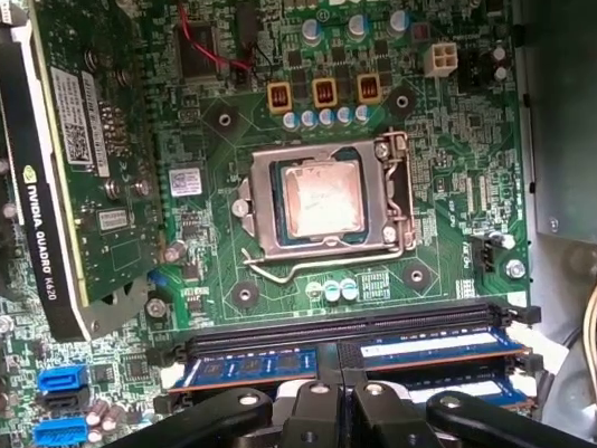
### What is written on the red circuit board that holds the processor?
The board is green, not red.

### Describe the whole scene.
The inside of a computer is seen from above, with a green circuit board filling most of the view. A processor sits in a metal frame near the middle, with a graphics card on the left and blue memory modules below. A black gripper reaches in from the bottom edge.

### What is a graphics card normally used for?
It is used to process and output images from a computer to a display.

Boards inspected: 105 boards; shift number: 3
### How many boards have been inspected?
105 boards have been inspected.

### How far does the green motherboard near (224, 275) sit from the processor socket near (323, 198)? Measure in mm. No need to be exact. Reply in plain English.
roughly 54mm

